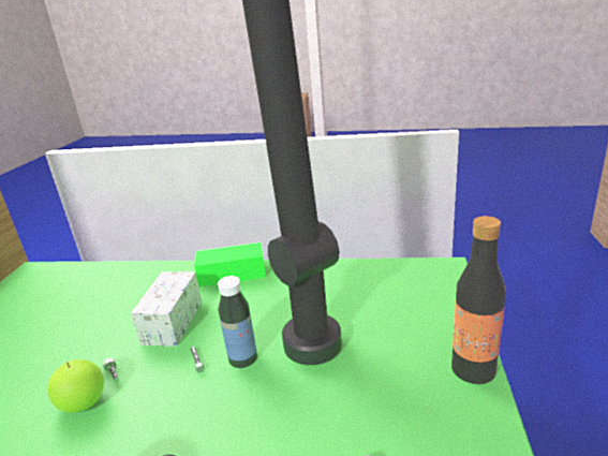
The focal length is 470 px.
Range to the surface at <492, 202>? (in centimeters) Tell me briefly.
I'd say 254.2 centimetres.
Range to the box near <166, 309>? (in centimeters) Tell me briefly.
I'd say 75.3 centimetres.
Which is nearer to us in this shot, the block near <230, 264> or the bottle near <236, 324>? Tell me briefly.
It looks like the bottle is nearer.
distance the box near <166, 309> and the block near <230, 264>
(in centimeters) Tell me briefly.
The distance is about 18.6 centimetres.
